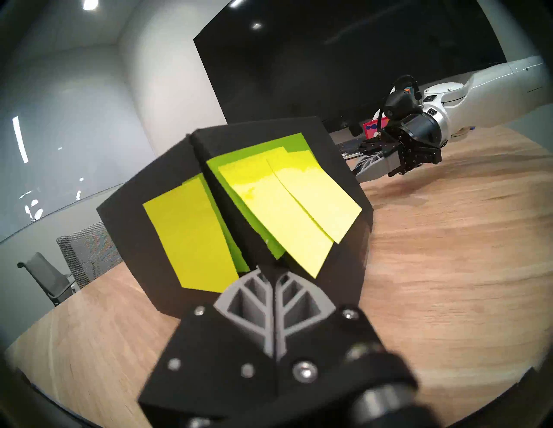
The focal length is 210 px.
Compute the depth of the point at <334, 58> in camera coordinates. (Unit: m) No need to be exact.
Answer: about 0.98 meters
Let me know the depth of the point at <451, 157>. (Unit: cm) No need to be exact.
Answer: about 41 centimeters
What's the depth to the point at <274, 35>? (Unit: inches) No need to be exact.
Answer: about 42 inches
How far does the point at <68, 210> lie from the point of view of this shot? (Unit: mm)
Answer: about 1682 millimeters
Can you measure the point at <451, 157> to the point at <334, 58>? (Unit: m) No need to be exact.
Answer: about 0.88 meters
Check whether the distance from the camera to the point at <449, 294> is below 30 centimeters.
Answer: yes
